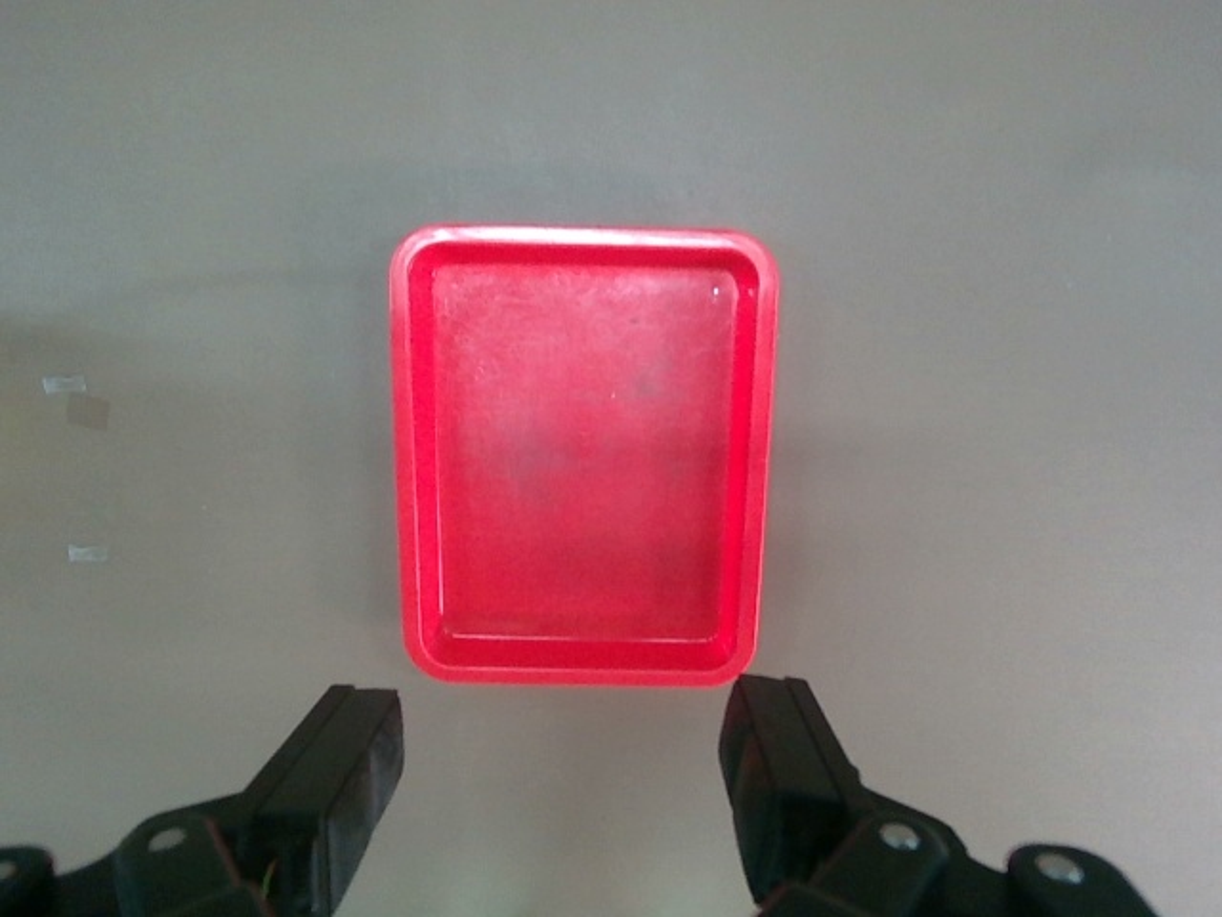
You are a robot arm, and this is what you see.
What's the red tray's width?
Somewhere near 10.3 in.

